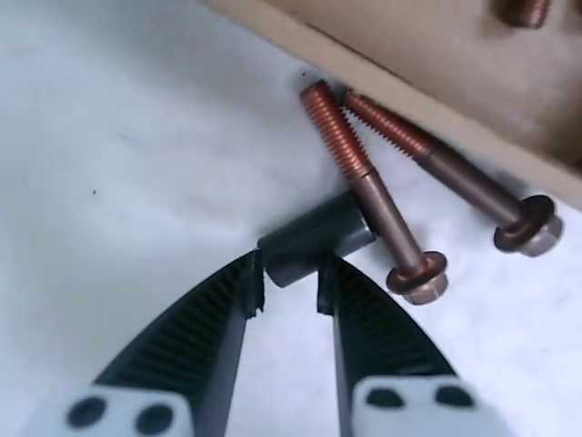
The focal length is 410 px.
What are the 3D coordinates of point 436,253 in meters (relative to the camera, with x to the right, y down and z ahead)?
(0.042, 0.011, 0.129)

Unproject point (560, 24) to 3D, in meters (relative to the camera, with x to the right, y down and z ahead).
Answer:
(0.072, -0.054, 0.113)

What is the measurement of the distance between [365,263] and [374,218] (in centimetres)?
2.4

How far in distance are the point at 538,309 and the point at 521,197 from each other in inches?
1.69

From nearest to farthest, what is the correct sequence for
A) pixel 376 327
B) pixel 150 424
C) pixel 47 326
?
pixel 150 424 → pixel 376 327 → pixel 47 326

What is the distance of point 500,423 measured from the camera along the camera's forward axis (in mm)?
71

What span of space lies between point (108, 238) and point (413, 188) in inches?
3.97

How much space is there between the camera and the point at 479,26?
11.3 centimetres

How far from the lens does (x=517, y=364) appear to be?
151 mm

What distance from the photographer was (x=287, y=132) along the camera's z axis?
127 millimetres

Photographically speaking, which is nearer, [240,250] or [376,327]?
[376,327]

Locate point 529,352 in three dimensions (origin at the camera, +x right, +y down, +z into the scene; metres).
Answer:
(0.083, 0.049, 0.149)

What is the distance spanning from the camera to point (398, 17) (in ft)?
0.37

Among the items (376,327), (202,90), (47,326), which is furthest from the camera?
(47,326)

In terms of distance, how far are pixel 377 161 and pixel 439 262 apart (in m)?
0.04

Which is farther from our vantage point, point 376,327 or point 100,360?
point 100,360

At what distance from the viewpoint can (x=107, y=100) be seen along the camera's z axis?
12.1 centimetres

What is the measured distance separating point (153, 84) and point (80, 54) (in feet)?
0.07

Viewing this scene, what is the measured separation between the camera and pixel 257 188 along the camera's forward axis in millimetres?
131

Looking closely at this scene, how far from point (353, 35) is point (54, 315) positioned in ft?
0.45

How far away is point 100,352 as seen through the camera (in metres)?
0.15

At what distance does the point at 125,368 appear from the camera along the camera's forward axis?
86 mm
